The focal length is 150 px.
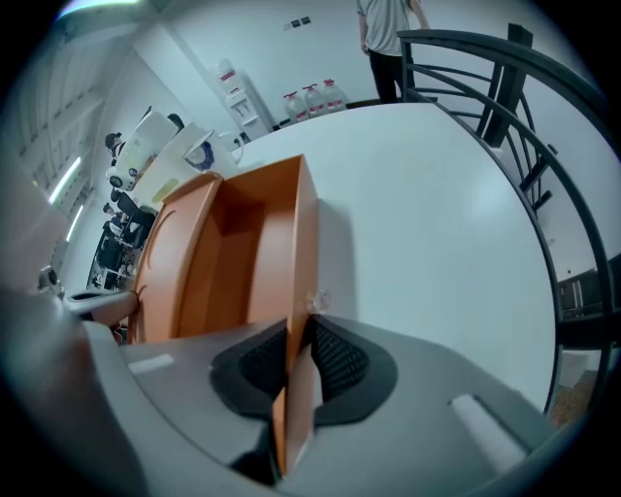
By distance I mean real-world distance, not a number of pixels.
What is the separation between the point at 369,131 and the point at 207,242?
290 millimetres

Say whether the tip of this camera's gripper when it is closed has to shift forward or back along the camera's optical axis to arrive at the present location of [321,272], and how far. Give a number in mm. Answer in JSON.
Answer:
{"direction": "forward", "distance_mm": 29}

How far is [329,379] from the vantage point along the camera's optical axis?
75 millimetres

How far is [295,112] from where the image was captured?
5.193 feet

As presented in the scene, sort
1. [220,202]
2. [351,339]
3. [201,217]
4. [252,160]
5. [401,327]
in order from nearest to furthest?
[351,339], [401,327], [201,217], [220,202], [252,160]

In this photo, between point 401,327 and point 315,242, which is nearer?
point 401,327

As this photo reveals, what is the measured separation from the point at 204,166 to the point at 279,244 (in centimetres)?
21.2

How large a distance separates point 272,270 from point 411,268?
13.0cm

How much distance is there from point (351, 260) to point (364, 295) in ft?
0.108

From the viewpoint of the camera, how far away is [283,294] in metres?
0.135

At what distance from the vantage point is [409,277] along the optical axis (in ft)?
0.353

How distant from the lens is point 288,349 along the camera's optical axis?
3.25 inches

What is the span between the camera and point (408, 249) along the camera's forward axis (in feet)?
0.381

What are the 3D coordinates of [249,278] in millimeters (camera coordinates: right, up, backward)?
(-62, -35, -146)

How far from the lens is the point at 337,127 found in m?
0.226

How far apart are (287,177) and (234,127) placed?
265.1 cm

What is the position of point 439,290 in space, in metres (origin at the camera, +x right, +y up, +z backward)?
(0.109, -0.038, -0.095)

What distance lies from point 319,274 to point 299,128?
309 mm

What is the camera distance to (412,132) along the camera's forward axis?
16.7cm

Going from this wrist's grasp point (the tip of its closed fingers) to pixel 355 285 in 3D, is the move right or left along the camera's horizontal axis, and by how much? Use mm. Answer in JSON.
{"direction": "right", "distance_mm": 48}

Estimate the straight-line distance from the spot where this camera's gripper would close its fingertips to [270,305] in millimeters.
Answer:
42

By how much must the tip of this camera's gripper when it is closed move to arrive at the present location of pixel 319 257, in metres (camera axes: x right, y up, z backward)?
(0.018, 0.040, -0.035)

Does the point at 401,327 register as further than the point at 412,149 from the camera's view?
No

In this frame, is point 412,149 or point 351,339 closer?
point 351,339

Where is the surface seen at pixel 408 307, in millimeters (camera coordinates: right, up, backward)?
(81, -51, -100)

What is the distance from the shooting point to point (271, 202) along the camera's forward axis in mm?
171

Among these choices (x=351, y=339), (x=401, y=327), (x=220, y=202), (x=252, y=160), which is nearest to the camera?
(x=351, y=339)
